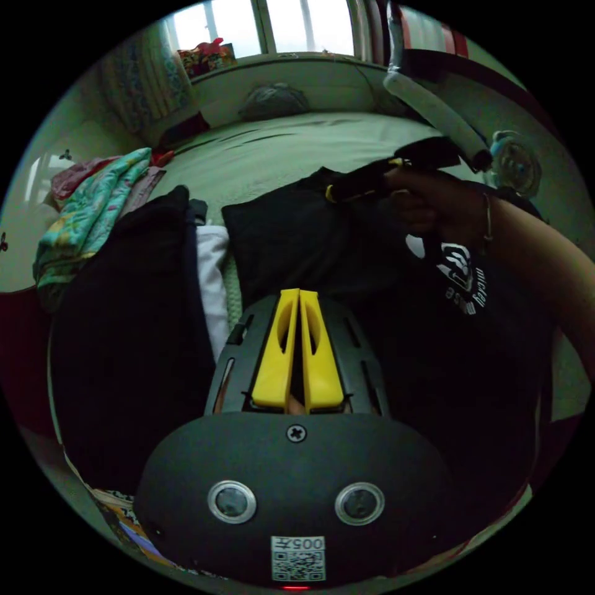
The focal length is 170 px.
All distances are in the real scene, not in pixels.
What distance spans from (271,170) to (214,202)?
16.9 cm

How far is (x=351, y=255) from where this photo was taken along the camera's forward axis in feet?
0.761

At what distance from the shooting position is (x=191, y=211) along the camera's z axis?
0.210 m

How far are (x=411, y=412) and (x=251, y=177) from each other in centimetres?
55.8

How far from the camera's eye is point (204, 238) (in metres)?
0.214

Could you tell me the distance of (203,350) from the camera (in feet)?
0.536

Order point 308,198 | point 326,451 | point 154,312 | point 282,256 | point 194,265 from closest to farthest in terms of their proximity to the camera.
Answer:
point 326,451 < point 154,312 < point 194,265 < point 282,256 < point 308,198

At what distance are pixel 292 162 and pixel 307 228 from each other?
0.972ft

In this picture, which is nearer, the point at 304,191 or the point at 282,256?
the point at 282,256

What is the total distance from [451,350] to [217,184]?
61.5 cm

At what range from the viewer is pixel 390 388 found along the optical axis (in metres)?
0.174

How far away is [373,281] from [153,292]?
0.263 m

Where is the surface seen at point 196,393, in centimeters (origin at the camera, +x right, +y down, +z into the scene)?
(-10.8, 9.4, 14.4)

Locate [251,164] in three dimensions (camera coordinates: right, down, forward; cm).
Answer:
(-14.5, -40.1, 40.1)

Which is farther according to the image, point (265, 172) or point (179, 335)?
point (265, 172)

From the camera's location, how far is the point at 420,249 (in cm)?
24.2

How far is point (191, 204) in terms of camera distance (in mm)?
246

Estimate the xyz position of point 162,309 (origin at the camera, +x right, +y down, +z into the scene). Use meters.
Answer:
(-0.143, 0.008, 0.145)

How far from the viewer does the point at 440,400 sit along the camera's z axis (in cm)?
16.3

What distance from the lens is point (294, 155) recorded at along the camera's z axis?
398 millimetres

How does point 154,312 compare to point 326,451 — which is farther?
point 154,312

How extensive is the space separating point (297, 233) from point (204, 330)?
18.3 cm

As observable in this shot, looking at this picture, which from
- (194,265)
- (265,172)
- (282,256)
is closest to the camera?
(194,265)
